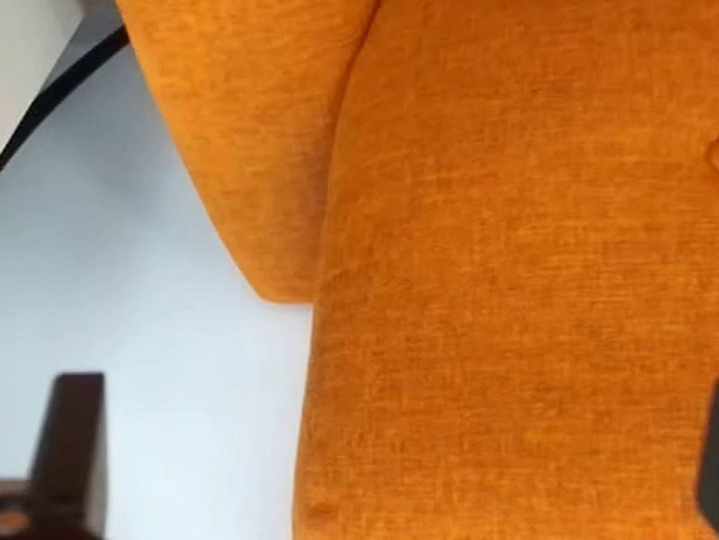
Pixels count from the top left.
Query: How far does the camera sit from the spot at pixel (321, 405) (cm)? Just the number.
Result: 62.6
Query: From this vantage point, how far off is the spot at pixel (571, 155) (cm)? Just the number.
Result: 63.5
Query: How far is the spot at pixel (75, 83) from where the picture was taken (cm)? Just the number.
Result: 112.2
